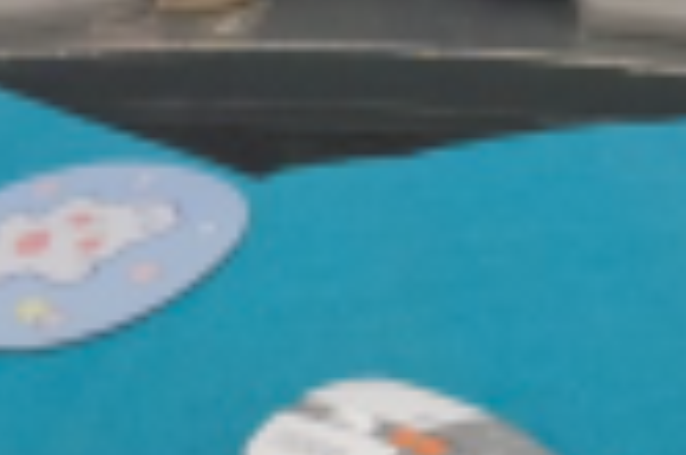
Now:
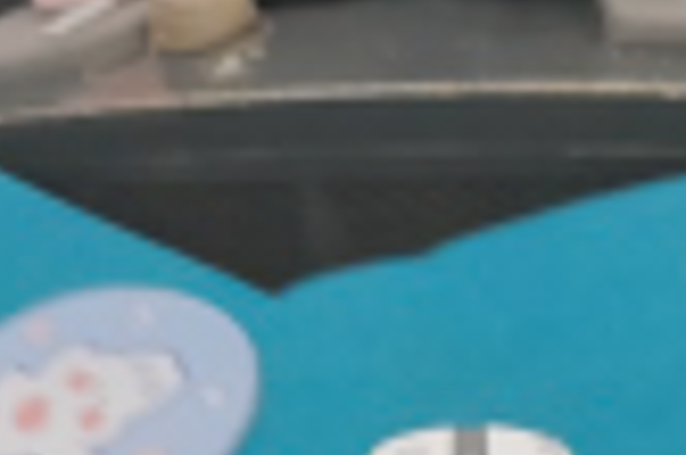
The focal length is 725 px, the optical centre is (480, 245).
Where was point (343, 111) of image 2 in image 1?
[332, 65]
